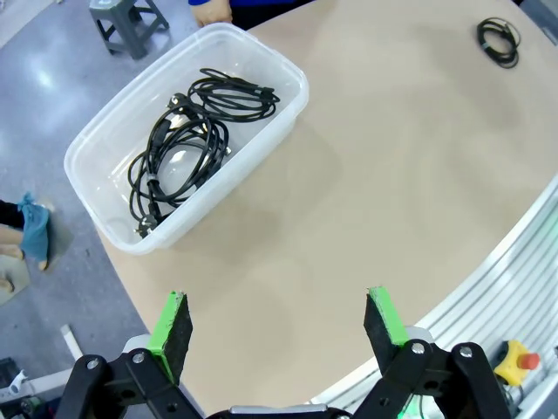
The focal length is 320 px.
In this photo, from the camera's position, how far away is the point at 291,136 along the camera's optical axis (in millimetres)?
494

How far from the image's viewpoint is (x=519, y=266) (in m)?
0.570

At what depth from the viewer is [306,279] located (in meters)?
0.445

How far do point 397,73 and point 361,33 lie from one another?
0.115 m

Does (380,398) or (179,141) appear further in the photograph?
(179,141)

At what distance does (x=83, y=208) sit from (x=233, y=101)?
4.482ft

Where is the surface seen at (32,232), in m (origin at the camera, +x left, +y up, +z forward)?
(1.242, -0.088, 1.257)

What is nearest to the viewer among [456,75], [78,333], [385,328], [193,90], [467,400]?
[467,400]

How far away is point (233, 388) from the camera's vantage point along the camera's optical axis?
0.414m

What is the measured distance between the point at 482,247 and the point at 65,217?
1.775 meters

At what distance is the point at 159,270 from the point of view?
45.6 centimetres

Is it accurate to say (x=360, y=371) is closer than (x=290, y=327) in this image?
No

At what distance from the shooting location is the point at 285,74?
16.08 inches

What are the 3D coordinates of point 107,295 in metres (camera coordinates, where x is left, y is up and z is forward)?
(0.819, -0.386, 1.336)

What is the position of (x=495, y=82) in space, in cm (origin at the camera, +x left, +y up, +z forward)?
(-45.7, 27.8, 51.0)

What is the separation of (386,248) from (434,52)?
1.366 ft

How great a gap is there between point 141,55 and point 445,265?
188.3 cm

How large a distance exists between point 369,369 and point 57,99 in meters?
2.190

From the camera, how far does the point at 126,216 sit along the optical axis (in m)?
0.457

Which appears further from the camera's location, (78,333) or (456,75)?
(78,333)

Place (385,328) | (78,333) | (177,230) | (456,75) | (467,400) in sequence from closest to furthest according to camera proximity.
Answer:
(467,400) → (385,328) → (177,230) → (456,75) → (78,333)

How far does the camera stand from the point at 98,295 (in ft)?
4.384

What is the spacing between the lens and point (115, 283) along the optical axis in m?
1.349
